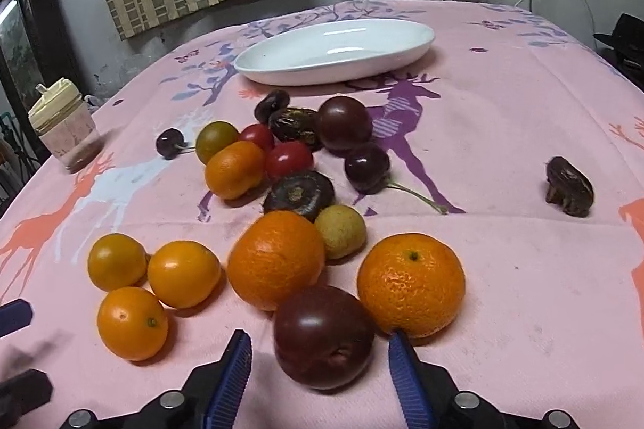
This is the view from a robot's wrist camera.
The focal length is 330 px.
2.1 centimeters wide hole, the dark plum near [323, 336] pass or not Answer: no
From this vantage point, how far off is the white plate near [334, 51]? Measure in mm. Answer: 391 millimeters
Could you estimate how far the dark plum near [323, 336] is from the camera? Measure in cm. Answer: 10.6 centimeters
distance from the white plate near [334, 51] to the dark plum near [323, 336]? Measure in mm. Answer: 420 millimeters
